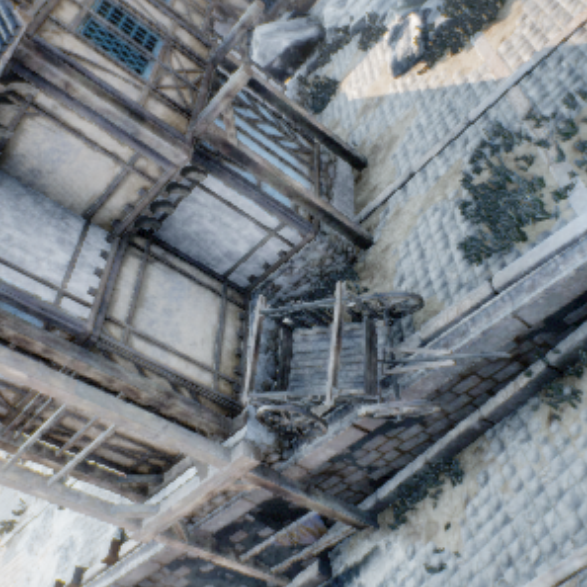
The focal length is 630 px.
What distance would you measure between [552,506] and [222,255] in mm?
7206

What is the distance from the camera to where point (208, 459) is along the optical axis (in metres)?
10.4

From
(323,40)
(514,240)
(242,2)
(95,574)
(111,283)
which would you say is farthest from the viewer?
(242,2)

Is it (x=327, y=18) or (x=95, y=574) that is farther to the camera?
(x=327, y=18)

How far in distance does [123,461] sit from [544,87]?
10.1 metres

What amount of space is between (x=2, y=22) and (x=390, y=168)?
7741mm

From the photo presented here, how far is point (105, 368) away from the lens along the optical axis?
9878 millimetres

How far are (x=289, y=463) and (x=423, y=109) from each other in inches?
303

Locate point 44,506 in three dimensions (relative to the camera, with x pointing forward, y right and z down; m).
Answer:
(20.20, -7.90, 6.70)

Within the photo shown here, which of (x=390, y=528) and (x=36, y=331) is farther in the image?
(x=390, y=528)

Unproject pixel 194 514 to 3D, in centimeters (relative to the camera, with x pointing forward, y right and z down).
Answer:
(1217, -189, 416)

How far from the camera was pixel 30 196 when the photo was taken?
10650 millimetres

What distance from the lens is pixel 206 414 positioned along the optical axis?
35.3 feet

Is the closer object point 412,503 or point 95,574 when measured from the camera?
point 412,503

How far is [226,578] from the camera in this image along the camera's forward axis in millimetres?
13834

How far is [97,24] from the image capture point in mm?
10498

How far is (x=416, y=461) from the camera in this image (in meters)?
11.3

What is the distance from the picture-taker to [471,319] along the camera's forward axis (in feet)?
29.9

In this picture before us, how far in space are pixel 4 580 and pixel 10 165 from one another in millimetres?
15218

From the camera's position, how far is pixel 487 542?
970cm

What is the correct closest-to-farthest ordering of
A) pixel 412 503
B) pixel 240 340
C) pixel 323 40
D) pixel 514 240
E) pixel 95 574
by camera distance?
pixel 514 240
pixel 412 503
pixel 240 340
pixel 95 574
pixel 323 40

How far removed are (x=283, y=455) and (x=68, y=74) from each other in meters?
7.05

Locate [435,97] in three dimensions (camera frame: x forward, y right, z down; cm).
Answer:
(1307, 296, -411)
